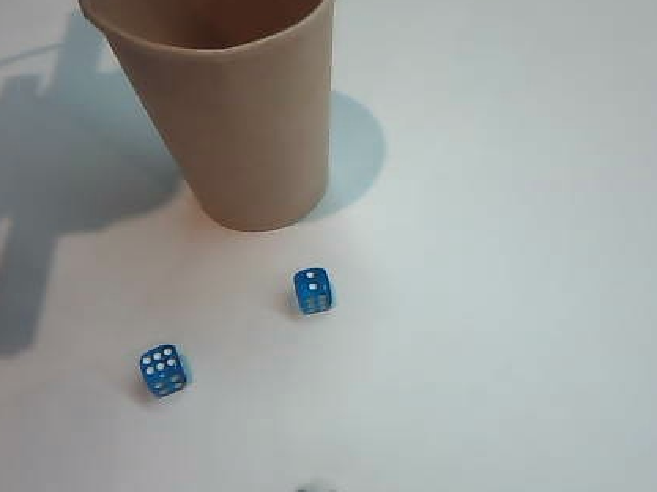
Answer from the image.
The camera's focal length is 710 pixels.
From this vantage point, how far off is point (x=424, y=22), in mm?
Answer: 338mm
Need to know if point (x=10, y=79) is further from the camera than point (x=199, y=369).
Answer: yes
Which is the far one, point (x=605, y=442) or point (x=331, y=149)?
Answer: point (x=331, y=149)
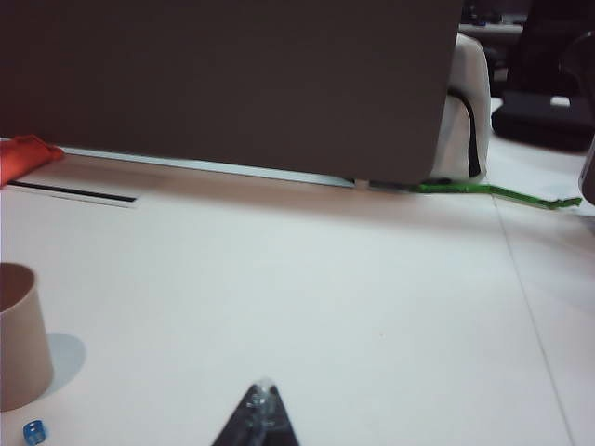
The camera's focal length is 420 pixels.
From this vantage point, how far off is point (x=200, y=53), in mm?
Answer: 605mm
Need to know if point (x=441, y=268) is further from the camera than point (x=389, y=196).
Answer: no
Which is the far one, point (x=424, y=405) or point (x=141, y=93)?
Answer: point (x=141, y=93)
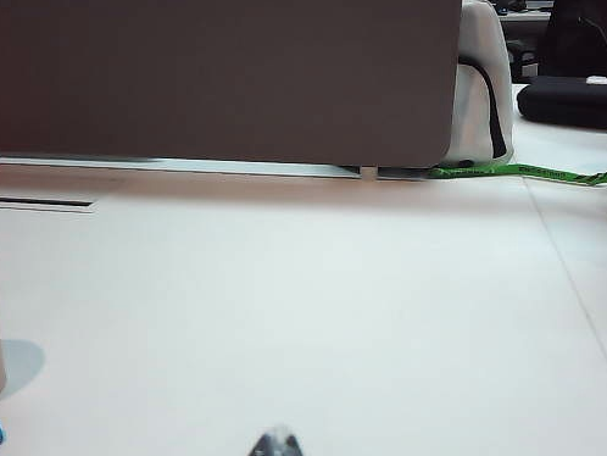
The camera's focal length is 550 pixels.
From this vantage point, how far off is point (x=252, y=38), in mm?
Answer: 660mm
Need to know if point (x=173, y=166) is further from the camera than point (x=471, y=251).
Answer: yes
Which is the far one, point (x=5, y=305) or point (x=347, y=387)?
Answer: point (x=5, y=305)
